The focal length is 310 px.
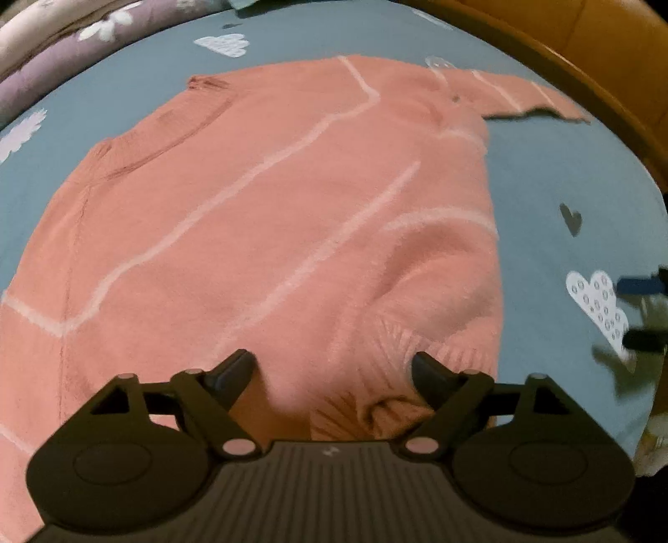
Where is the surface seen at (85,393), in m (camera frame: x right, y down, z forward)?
(-0.155, 0.070, 0.141)

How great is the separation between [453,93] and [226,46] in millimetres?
335

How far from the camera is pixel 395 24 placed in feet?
1.465

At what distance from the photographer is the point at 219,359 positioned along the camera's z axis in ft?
0.534

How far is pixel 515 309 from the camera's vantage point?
20.3 centimetres

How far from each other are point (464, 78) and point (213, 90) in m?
0.329

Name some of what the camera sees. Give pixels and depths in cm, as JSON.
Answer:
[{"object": "pink sweater", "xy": [272, 208], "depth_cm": 20.9}, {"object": "blue bedsheet", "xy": [555, 176], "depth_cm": 27.5}, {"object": "ribbed hem", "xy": [400, 338], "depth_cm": 12.7}]

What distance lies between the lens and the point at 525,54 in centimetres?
43.3

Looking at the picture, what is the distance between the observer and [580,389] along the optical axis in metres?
0.170

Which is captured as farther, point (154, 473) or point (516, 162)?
point (516, 162)

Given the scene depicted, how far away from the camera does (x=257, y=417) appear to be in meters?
0.143

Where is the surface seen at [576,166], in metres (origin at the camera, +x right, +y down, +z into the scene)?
(0.322, -0.153, 0.292)

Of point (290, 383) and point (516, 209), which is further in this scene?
point (516, 209)

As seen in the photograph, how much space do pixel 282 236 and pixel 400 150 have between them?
132mm

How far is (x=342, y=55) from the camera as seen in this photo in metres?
0.345

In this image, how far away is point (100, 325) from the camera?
6.40 inches

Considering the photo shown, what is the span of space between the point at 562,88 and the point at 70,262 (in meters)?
0.836

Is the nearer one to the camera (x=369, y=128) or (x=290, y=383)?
(x=290, y=383)
